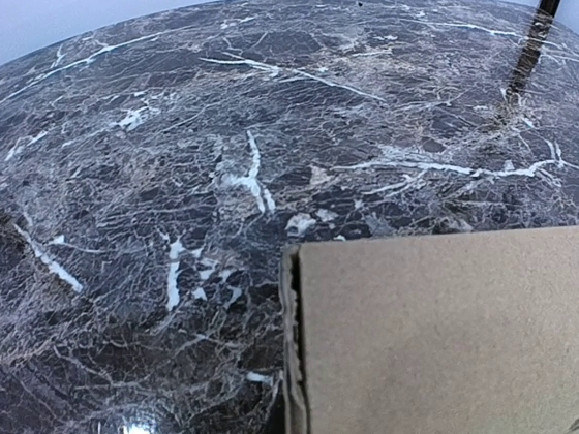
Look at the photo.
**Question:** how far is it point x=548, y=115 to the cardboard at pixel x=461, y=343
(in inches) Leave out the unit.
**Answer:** 12.3

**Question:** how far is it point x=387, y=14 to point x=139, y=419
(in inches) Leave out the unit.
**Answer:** 17.7

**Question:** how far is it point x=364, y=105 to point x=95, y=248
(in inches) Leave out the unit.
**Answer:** 8.1

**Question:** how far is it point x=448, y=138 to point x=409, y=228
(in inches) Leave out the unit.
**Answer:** 3.5

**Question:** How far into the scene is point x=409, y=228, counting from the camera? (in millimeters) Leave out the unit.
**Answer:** 185

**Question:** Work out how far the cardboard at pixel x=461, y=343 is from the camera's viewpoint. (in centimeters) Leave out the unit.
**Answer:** 5.5

